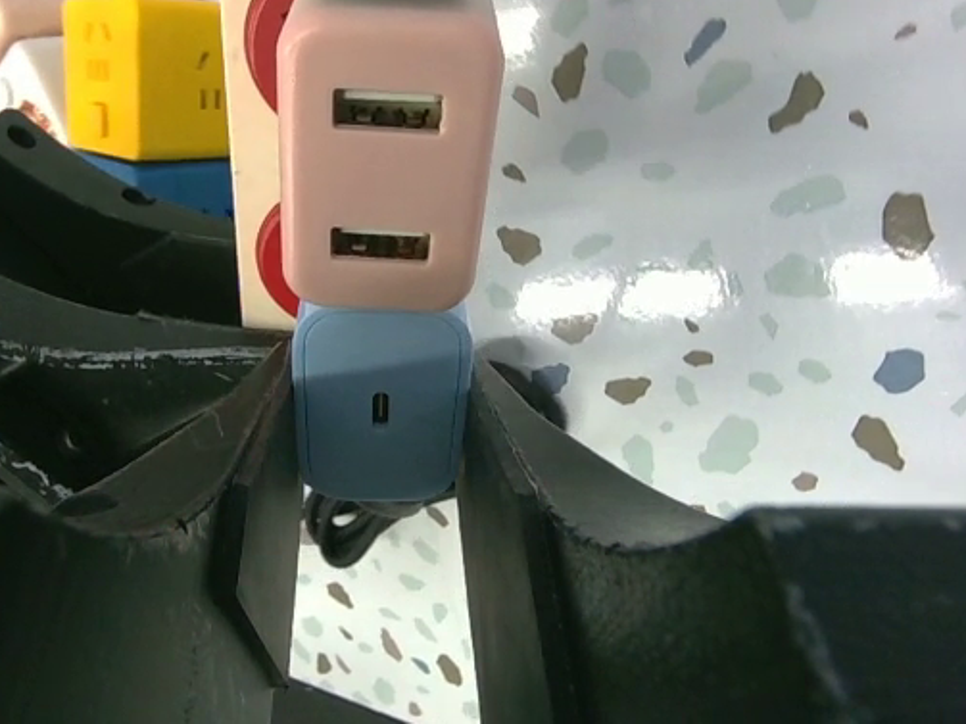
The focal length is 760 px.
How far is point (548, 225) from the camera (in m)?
0.289
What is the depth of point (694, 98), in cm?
24.3
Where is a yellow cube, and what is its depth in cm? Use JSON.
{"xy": [141, 56], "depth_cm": 26.4}
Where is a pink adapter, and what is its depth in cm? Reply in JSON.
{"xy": [388, 85], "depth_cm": 9.2}
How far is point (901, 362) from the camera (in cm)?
22.9
